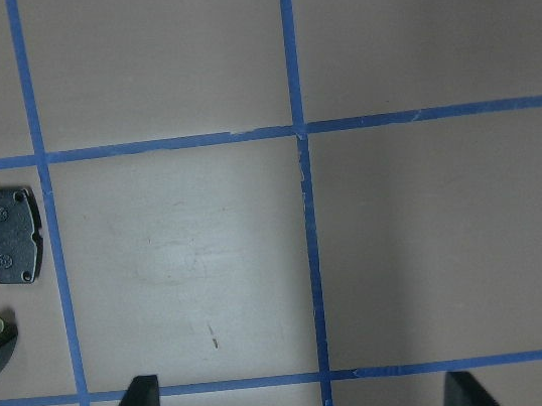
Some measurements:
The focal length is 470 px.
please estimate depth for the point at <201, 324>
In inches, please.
17.6
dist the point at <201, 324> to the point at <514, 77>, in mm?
362
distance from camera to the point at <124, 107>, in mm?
421
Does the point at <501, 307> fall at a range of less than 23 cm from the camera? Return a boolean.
False
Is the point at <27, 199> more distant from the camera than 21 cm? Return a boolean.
True
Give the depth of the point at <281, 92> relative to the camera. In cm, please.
41.9
